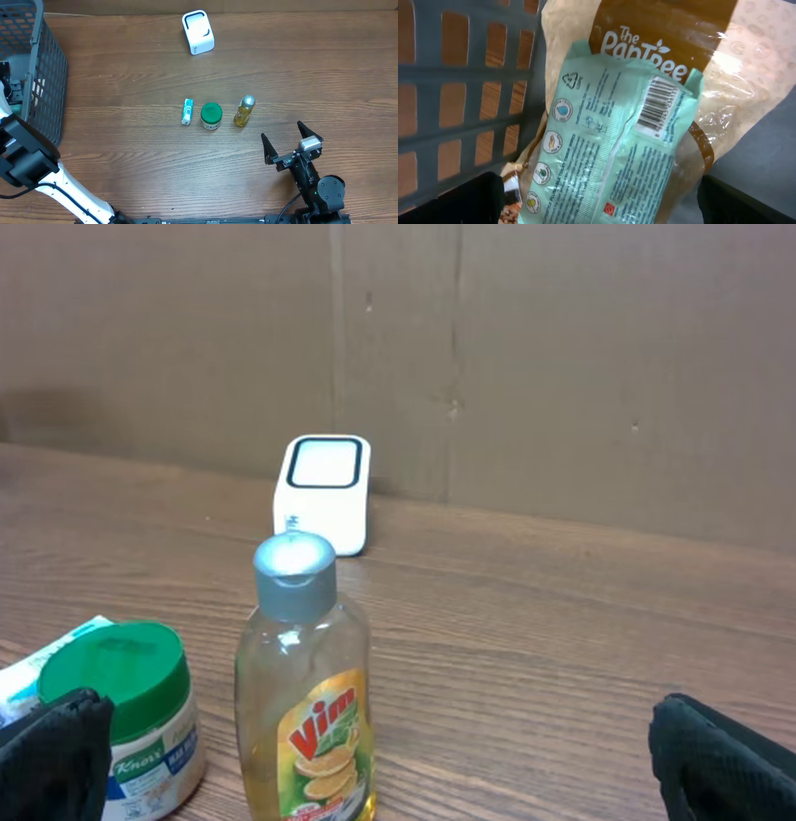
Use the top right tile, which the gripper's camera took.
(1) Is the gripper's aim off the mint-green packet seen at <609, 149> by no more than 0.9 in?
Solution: Yes.
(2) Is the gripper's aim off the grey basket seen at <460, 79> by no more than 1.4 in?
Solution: No.
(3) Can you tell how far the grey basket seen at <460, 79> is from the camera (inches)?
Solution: Approximately 4.3 in.
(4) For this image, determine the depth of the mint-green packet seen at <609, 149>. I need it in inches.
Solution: The camera is 4.1 in from the mint-green packet seen at <609, 149>.
